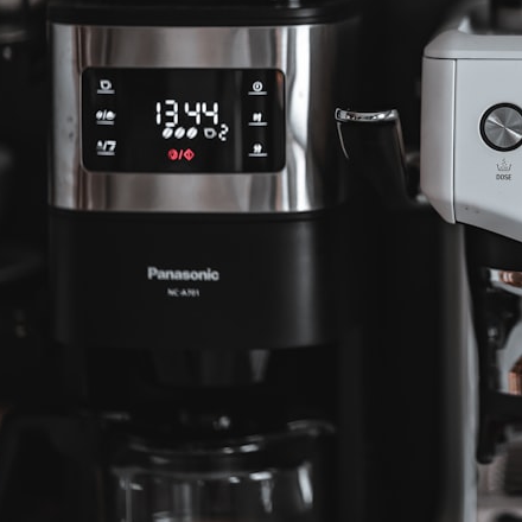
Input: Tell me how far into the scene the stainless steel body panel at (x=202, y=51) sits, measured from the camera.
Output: Roughly 109.9 centimetres.
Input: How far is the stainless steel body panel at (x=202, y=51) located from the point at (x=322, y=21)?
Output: Around 6.4 centimetres.
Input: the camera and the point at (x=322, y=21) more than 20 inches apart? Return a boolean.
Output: true
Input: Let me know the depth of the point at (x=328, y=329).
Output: I'd say 114.1 centimetres.
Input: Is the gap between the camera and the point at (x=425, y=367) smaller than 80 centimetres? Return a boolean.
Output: false
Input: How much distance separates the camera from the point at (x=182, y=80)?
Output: 110.1 centimetres, roughly.
